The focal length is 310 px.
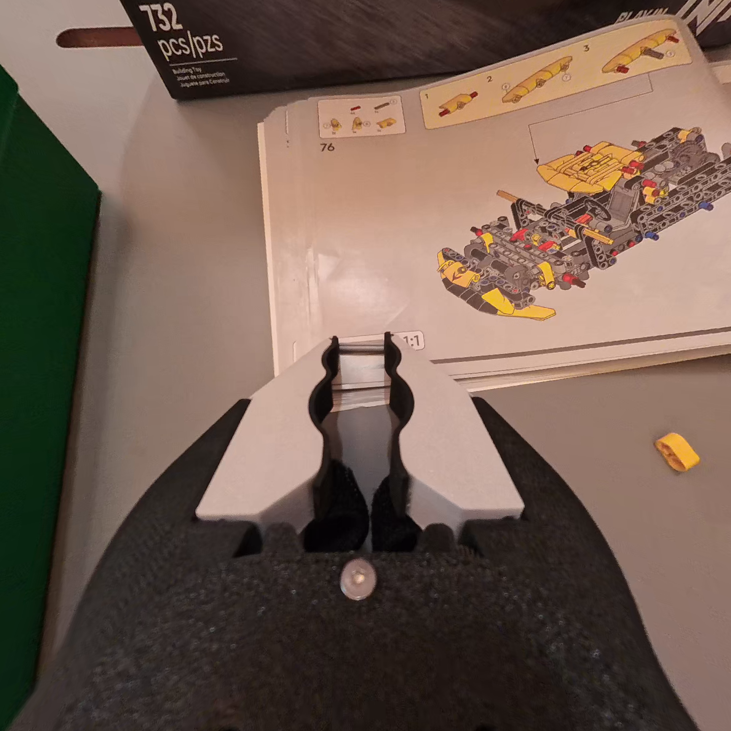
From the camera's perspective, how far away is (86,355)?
15.8 cm

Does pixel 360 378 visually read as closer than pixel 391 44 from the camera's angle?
Yes

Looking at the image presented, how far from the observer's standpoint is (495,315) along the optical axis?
158mm

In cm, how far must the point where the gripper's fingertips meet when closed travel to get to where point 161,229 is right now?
13.7

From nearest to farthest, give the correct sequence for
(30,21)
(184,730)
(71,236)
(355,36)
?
(184,730) → (71,236) → (355,36) → (30,21)

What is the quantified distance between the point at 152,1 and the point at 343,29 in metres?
0.099

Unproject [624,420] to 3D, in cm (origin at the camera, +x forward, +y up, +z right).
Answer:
(14.7, -2.7, 12.4)

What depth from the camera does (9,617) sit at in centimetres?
11.5

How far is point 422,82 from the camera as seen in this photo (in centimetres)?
20.4

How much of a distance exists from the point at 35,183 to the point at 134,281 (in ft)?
0.172

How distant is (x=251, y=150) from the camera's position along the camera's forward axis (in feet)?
0.632

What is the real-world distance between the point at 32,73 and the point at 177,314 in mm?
220

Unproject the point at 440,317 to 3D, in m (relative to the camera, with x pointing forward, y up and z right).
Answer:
(0.159, 0.025, 0.039)

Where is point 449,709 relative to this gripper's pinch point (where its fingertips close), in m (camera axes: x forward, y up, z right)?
(-0.115, -0.057, 0.010)

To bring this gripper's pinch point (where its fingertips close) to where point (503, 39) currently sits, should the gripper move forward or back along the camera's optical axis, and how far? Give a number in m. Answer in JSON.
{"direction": "forward", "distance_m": 0.038}

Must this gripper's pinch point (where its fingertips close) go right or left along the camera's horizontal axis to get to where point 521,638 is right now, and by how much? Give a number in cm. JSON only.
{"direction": "right", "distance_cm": 2.2}

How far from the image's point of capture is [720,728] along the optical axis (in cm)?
11.6

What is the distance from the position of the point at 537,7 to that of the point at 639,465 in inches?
10.14

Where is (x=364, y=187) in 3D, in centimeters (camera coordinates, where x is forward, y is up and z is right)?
(18.1, 10.5, -0.1)

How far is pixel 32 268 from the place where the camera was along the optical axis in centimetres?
13.5

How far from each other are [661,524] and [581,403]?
0.194ft

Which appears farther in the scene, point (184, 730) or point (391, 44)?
point (391, 44)

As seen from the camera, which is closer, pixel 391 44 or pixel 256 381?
pixel 256 381

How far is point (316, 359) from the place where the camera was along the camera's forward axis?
0.369ft

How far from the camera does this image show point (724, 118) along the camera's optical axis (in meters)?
0.161

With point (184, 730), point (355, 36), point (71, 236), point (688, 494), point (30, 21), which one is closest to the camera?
point (184, 730)

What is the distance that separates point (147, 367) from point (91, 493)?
0.202 ft
